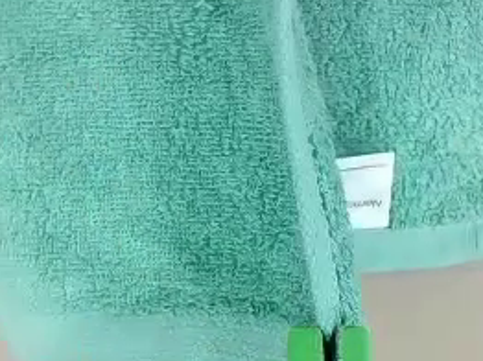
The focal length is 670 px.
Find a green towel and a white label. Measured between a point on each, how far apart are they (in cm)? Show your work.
Green towel: at (157, 72), depth ≈ 20.1 cm
White label: at (365, 174), depth ≈ 22.7 cm
Difference in the image plane ≈ 7.3 cm
Depth difference = 22.7 − 20.1 = 2.6 cm
Straight-line distance = √(difference in the image plane² + depth difference²) = √(7.3² + 2.6²) = 7.7 cm
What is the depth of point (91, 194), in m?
0.21
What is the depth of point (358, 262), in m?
0.24
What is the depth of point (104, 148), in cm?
20.7
